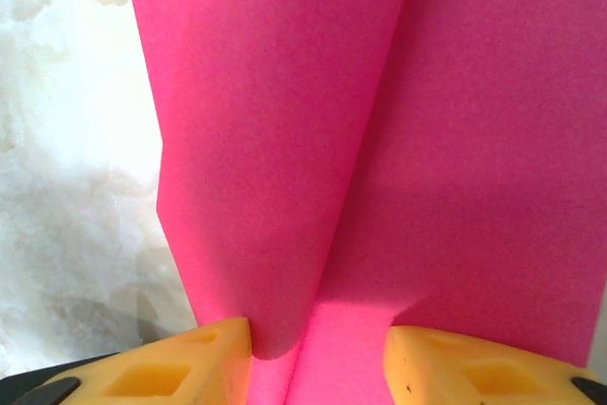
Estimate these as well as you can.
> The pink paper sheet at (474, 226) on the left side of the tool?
No.
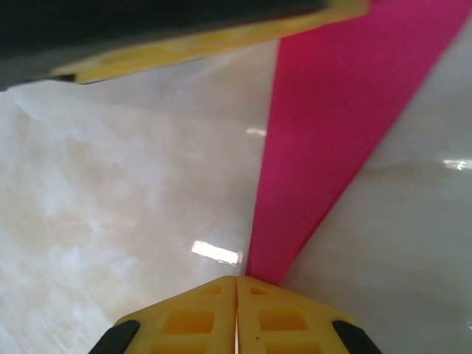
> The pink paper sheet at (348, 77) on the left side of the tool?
No.
